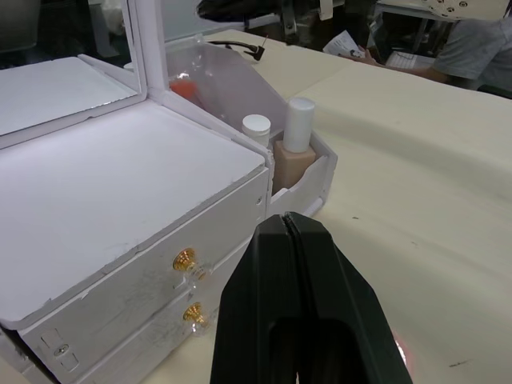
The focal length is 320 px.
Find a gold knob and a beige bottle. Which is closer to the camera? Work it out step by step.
Gold knob: at (184, 262), depth ~ 16.9 cm
Beige bottle: at (294, 155), depth ~ 28.9 cm
Comparison: 16.9 < 28.9
Closer to the camera: gold knob
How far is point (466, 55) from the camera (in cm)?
101.1
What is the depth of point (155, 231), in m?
0.151
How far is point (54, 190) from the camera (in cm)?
17.3
